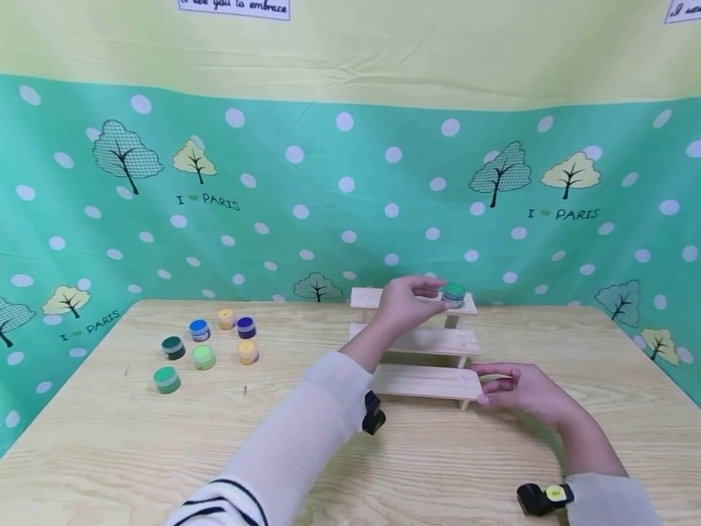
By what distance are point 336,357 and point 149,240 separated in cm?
46.8

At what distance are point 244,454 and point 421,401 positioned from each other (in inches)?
12.58

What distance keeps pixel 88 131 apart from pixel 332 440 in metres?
0.573

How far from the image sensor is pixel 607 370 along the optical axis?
609 millimetres

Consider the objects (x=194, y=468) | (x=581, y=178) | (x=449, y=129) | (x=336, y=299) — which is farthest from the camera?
(x=336, y=299)

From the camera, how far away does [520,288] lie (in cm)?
69.9

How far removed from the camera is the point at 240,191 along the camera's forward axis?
0.553 metres

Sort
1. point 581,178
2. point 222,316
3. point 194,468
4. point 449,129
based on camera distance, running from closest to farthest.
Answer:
1. point 194,468
2. point 449,129
3. point 581,178
4. point 222,316

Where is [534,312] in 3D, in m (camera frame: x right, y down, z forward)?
(0.378, 0.112, 0.723)

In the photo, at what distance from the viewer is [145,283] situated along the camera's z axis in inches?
27.61

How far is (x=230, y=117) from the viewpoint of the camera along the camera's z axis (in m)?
0.464

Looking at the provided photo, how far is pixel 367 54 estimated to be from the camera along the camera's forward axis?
1.494ft

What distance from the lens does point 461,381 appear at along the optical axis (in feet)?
1.710

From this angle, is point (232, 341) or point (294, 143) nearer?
point (294, 143)

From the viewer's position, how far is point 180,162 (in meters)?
0.542

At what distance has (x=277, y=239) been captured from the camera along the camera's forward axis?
61.2 cm

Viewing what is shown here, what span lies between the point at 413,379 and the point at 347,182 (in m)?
0.352

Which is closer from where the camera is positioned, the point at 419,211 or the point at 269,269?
the point at 419,211

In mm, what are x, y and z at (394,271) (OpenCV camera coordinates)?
(82, 18, 645)

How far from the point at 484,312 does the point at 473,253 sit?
6.49 inches

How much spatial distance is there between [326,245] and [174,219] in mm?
274

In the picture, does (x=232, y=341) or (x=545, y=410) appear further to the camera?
(x=232, y=341)

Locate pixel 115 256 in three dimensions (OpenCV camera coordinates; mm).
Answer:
(-462, -13, 643)
